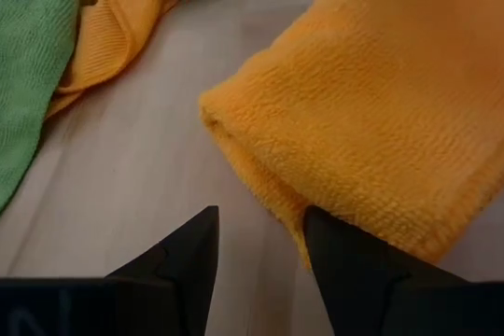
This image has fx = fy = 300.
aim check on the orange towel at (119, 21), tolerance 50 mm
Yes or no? No
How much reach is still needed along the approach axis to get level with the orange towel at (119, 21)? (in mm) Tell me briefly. About 104 mm along the axis.
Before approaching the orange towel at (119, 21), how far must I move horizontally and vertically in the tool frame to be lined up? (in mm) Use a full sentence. The gripper should go 84 mm to the left and 78 mm up.
